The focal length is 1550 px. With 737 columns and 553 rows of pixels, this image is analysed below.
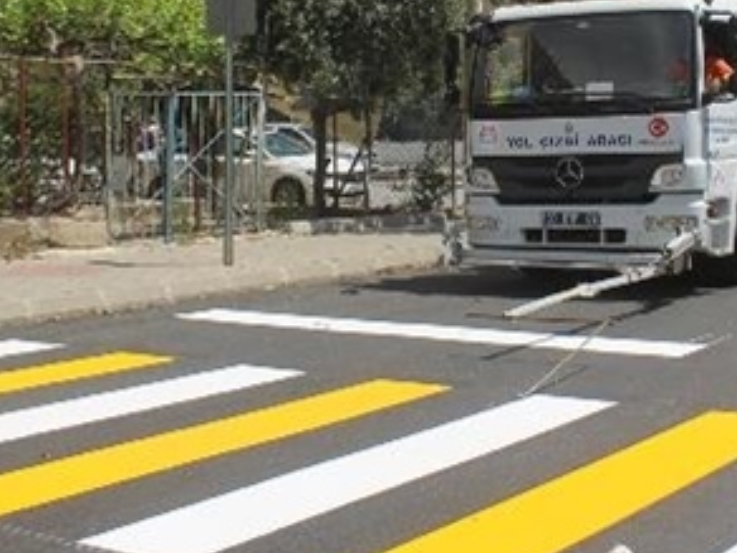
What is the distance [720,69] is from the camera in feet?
44.4

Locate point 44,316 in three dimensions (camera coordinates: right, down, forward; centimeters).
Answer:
(-266, 33, 1319)

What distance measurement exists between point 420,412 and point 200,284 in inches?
260

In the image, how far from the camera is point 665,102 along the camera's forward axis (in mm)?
13427

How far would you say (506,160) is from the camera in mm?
14258

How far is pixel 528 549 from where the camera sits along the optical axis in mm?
5964

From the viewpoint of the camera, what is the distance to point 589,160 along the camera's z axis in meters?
13.8

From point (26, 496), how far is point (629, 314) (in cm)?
682

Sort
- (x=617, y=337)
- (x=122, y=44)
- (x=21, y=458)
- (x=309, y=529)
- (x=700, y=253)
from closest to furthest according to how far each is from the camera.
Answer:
1. (x=309, y=529)
2. (x=21, y=458)
3. (x=617, y=337)
4. (x=700, y=253)
5. (x=122, y=44)

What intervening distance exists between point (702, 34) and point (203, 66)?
36.3ft

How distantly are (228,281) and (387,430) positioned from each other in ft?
23.8

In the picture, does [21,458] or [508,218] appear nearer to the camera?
[21,458]

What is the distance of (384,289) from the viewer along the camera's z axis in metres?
15.1

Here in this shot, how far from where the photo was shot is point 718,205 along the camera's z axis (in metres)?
13.8

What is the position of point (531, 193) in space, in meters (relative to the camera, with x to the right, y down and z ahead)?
(1.49, -0.76, 14.13)

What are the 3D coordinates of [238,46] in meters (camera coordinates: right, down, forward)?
(-1.74, -3.10, 21.18)

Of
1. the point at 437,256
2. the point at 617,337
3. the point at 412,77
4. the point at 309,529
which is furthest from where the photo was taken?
the point at 412,77

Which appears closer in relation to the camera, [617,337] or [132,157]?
[617,337]

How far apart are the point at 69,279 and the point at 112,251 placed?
2.74m

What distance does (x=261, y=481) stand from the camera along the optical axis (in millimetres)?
7183

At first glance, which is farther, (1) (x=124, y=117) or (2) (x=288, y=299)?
(1) (x=124, y=117)

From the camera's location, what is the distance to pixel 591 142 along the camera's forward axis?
45.1ft

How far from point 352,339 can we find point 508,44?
4079 millimetres
